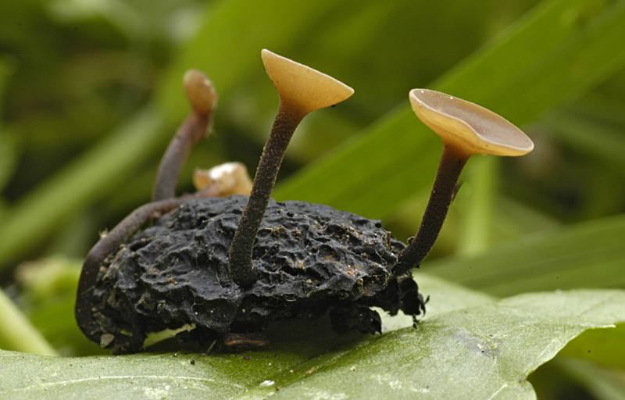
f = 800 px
**Give an estimate of the overall length of the blackened nut husk. Report lengths in meters.**
It comes to about 0.016 m.

**Between the immature fungal cap seen at column 468, row 125 and the slender curved stem seen at column 261, row 195, what's the distance? Report lengths in meters.**
Estimated: 0.011 m.

**How far away does the slender curved stem seen at column 261, row 195 sit from the point where this was shot? Report lengths in meters.**
It's roughly 0.039 m from the lens.

**What does the dark brown fungal stalk seen at column 161, row 194 measure lengthwise? Report lengths in meters.**
That's around 0.017 m.

